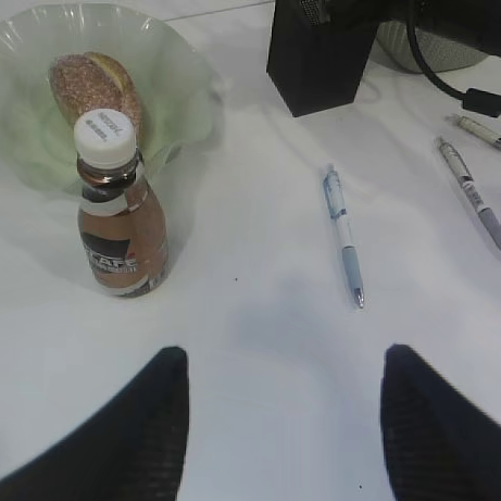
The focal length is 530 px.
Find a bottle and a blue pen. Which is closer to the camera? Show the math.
Bottle: pixel (121, 220), depth ≈ 33.6 cm
Blue pen: pixel (332, 184), depth ≈ 49.4 cm
Depths: 33.6 < 49.4
Closer to the camera: bottle
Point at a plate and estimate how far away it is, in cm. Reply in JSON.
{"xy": [5, 116], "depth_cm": 47.7}
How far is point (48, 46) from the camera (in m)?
0.500
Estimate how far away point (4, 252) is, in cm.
42.5
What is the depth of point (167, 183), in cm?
48.1
